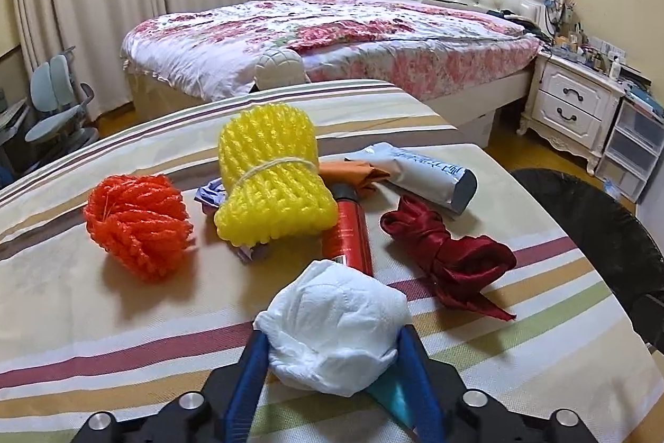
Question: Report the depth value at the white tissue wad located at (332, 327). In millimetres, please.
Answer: I'd say 110 mm.

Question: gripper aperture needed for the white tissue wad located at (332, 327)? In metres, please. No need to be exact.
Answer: 0.05 m

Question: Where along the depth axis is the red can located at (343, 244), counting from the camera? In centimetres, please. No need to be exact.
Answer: It's roughly 15 cm from the lens.

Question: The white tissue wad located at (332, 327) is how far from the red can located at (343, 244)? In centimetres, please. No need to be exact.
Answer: Best guess: 5 cm.

